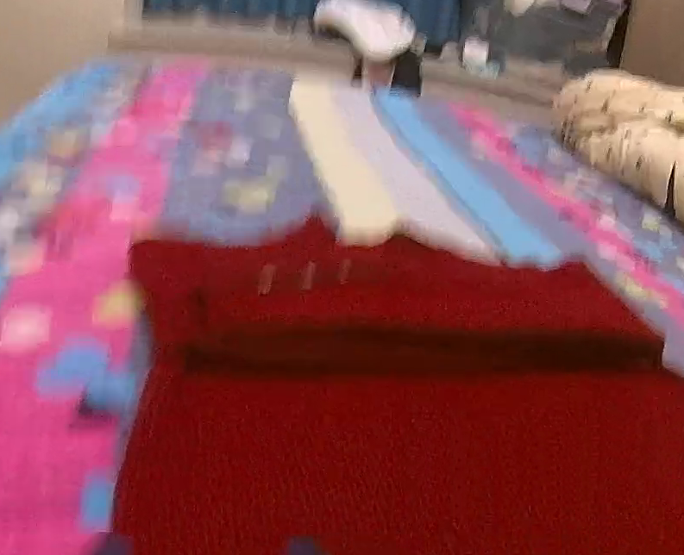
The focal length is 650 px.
(1) The surface at (652, 210) and the surface at (370, 267): which one is nearer to the camera?
Solution: the surface at (370, 267)
(2) Farther one, the surface at (678, 151) or the surface at (473, 75)?
Solution: the surface at (473, 75)
(3) What depth does the camera see the surface at (323, 144) at? No need to be exact. Say it as you would aloud.
Solution: one thousand ninety-three millimetres
